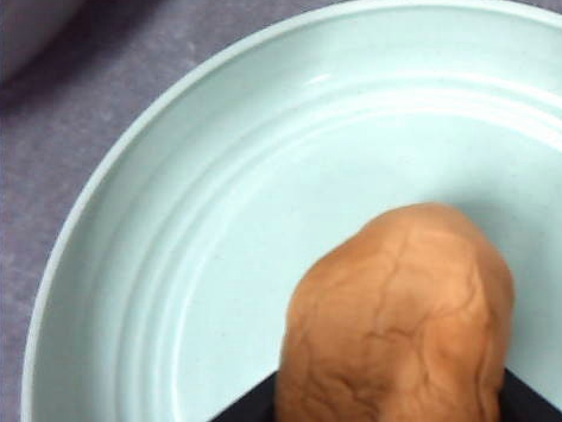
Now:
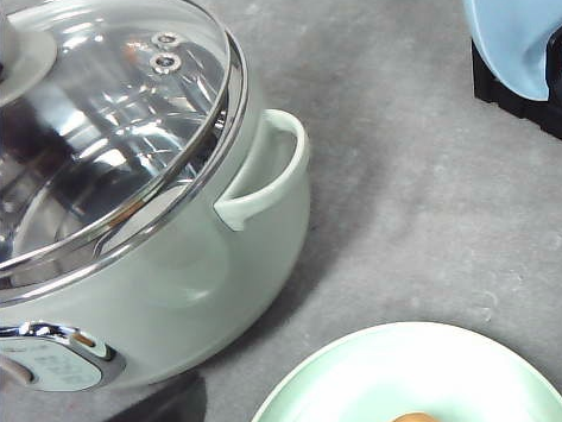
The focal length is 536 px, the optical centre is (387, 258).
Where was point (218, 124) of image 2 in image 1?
out of view
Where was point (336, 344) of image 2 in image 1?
[239, 52]
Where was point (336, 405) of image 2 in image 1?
[254, 186]
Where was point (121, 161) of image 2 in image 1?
out of view
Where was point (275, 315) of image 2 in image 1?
[125, 7]
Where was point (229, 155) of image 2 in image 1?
out of view
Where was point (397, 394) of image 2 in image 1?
[377, 161]
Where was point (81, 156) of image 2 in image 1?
out of view
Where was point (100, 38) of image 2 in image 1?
out of view
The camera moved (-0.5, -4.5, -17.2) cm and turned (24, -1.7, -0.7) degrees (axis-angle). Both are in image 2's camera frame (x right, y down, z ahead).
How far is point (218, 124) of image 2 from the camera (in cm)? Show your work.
In image 1: out of view, so can't triangulate
Depth by eye ≈ 29.0 cm
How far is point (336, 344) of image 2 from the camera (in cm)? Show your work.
In image 1: (239, 52)
Lens distortion: small
With the camera's turn undone = (239, 52) rotated by (-24, 1.7, 0.7) degrees = (266, 285)
Shift in x = 266 - 336 = -70 px
Pixels from centre = 266 - 387 = -121 px
Depth = (focal length × move right - pixels from centre × move ahead) / shift = (536 × (-0.5) - (-121) × (-17.2)) / (-70) = (-268 - 2081.2) / (-70) = -2349.2 / (-70) = 33.6 cm
